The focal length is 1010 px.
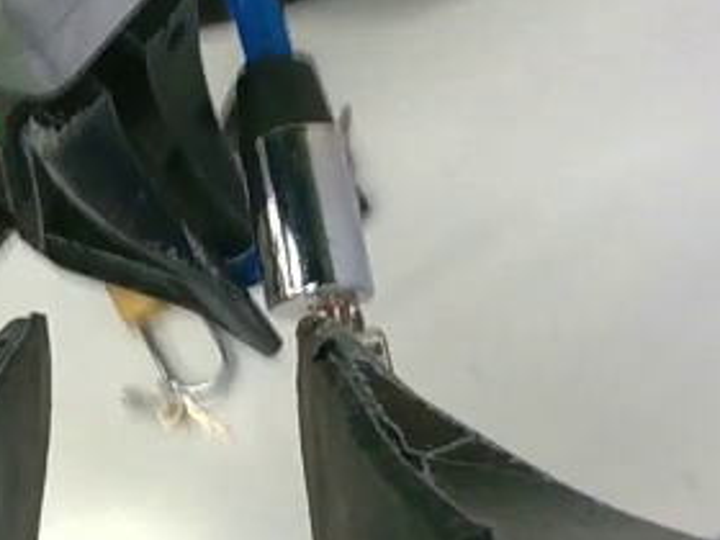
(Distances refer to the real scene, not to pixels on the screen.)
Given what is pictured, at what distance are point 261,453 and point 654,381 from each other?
0.753ft

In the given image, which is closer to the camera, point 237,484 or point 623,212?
point 237,484

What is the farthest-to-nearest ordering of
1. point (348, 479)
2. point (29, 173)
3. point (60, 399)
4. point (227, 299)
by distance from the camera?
1. point (60, 399)
2. point (227, 299)
3. point (29, 173)
4. point (348, 479)

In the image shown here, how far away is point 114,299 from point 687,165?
1.228 feet

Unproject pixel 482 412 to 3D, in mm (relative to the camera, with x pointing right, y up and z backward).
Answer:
(69, -83, -610)

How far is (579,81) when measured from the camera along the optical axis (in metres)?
0.701

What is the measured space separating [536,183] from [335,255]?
18.30 inches

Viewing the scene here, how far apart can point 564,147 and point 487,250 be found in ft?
0.292

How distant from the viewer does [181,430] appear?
622 millimetres

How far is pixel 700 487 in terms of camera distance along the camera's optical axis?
0.581 m

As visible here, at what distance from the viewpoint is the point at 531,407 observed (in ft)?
1.997

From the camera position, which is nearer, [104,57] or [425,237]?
[104,57]

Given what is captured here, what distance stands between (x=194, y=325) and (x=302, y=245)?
44.1 cm

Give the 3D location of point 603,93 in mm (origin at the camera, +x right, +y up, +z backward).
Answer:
(158, 117, -695)

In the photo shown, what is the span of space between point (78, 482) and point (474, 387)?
0.249 metres

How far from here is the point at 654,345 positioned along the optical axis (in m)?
0.617

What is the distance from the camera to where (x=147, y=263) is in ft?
0.928

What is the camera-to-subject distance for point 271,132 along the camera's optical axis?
0.740 feet

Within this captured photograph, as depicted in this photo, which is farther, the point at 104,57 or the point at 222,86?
the point at 222,86

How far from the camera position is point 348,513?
0.103 meters

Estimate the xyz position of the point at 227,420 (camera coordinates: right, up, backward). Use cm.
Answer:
(-8.3, -9.3, -62.2)

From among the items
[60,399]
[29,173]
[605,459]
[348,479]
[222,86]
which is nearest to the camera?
[348,479]

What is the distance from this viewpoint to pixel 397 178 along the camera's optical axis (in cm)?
68.3
